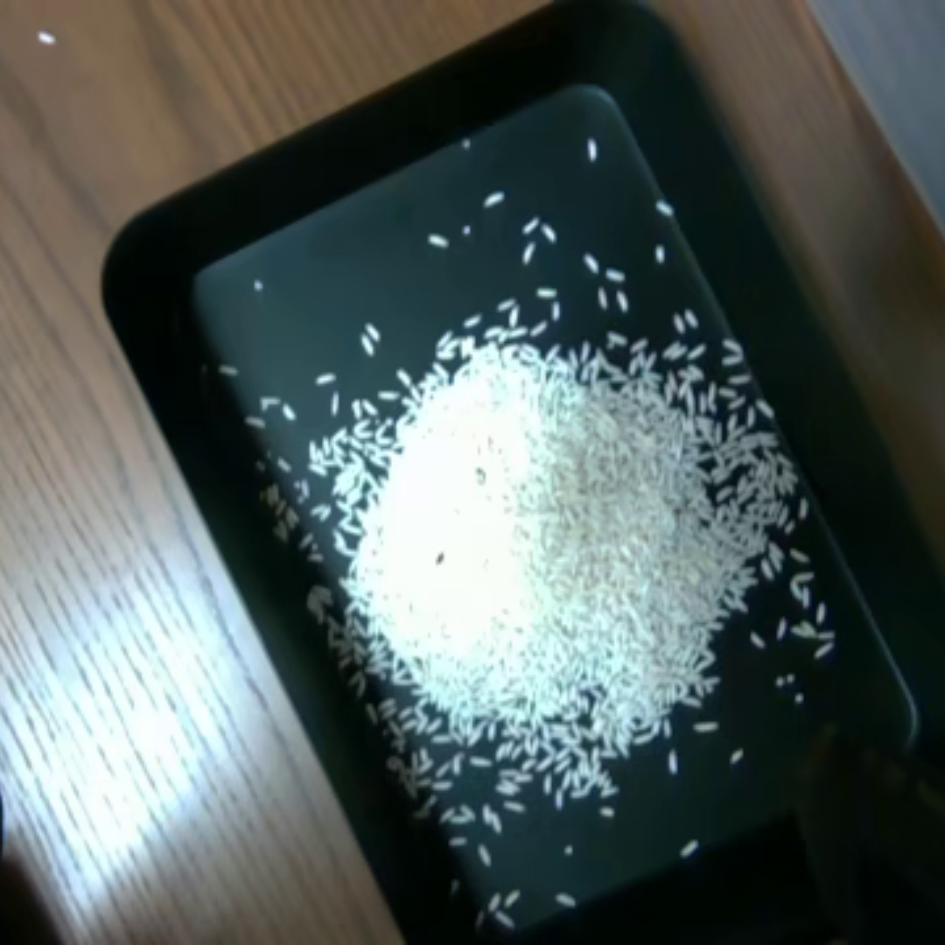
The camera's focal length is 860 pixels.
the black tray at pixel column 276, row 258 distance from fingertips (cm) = 22
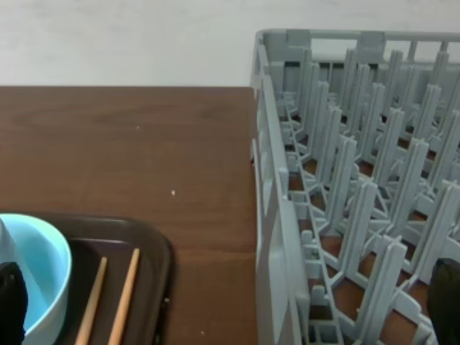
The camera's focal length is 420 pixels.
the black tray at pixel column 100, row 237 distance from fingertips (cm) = 27
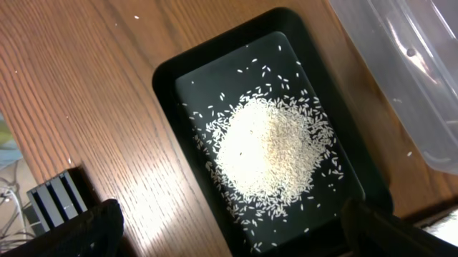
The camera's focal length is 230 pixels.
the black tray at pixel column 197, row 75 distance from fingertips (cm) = 23
